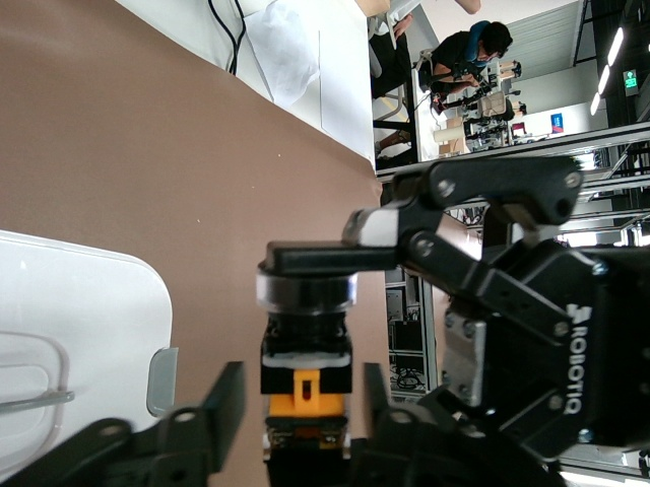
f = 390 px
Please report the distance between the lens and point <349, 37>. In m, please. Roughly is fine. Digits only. 1.26
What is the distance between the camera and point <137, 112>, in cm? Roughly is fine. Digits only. 55
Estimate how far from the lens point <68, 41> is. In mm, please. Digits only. 473
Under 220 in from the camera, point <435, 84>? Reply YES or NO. YES
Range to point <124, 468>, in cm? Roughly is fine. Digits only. 10
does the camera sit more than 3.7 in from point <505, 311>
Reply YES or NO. YES
